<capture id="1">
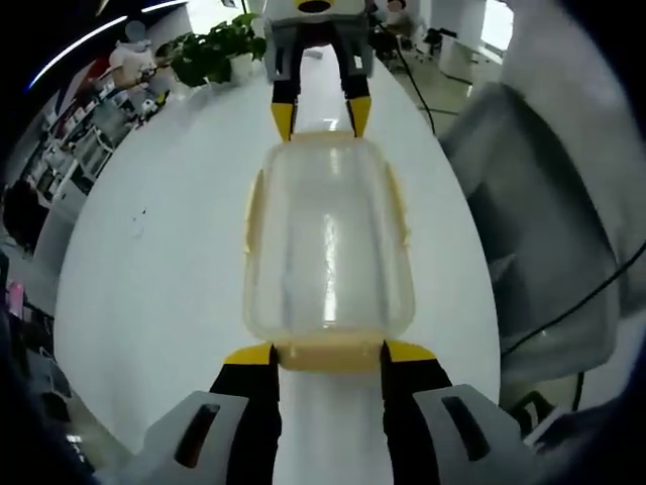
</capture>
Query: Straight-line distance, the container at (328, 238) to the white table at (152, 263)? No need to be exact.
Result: 30 centimeters
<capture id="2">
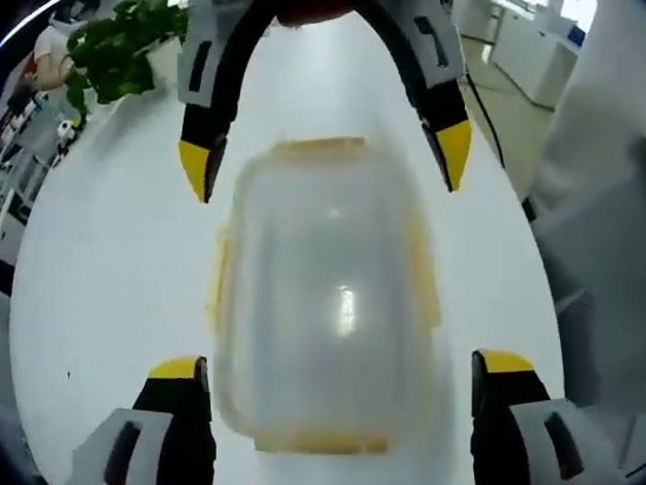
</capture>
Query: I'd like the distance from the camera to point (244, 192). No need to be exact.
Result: 24 centimeters
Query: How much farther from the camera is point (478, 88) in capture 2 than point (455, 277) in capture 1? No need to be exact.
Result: 127 centimeters
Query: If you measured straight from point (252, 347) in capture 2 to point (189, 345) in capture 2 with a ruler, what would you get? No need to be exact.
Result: 6 centimeters
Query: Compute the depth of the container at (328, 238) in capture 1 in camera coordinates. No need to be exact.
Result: 21 centimeters
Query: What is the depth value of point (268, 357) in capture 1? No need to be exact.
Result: 9 centimeters
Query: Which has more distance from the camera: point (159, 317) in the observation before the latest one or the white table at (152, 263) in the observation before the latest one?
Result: The white table at (152, 263) in the observation before the latest one
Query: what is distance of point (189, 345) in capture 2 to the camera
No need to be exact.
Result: 18 centimeters
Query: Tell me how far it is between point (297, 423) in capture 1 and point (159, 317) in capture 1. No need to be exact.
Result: 24 centimeters
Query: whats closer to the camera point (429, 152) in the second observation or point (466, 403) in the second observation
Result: Point (466, 403) in the second observation
